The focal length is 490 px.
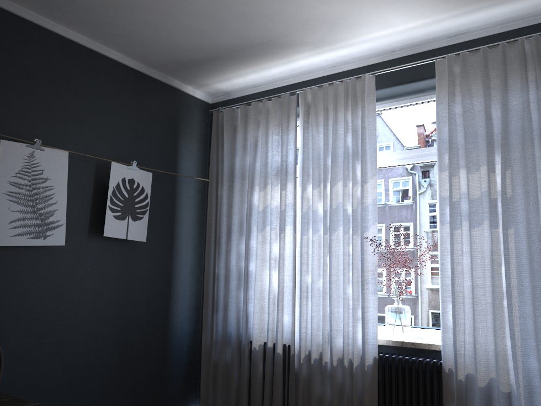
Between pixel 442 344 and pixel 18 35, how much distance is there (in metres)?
3.45

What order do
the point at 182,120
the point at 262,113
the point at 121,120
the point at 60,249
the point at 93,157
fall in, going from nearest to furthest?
the point at 60,249 → the point at 93,157 → the point at 121,120 → the point at 262,113 → the point at 182,120

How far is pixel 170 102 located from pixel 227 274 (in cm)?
162

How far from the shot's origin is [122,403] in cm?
375

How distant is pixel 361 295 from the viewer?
3.43 m

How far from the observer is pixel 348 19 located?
3.34 meters

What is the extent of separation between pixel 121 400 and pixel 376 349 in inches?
77.8

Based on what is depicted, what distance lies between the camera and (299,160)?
3943 millimetres

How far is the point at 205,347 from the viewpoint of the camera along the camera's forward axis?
421 cm

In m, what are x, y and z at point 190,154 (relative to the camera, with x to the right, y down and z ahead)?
(-0.75, -0.45, 4.57)

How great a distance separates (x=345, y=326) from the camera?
3.46 m

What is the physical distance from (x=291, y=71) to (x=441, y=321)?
235cm

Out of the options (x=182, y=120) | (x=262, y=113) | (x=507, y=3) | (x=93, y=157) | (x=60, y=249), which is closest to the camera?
(x=507, y=3)

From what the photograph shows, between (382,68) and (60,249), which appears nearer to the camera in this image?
(60,249)

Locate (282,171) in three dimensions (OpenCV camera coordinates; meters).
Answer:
(0.10, -0.26, 3.99)

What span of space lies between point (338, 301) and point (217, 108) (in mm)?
2114

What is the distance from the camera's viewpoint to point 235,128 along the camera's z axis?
14.5 ft

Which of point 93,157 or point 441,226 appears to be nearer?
point 441,226

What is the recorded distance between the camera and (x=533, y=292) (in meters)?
2.83

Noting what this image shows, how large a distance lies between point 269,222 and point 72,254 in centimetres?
153

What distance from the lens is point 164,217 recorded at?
4.24 metres

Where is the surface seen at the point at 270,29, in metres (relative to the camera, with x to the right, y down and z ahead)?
(0.00, -1.24, 3.50)

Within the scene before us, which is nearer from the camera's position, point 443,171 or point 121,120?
point 443,171
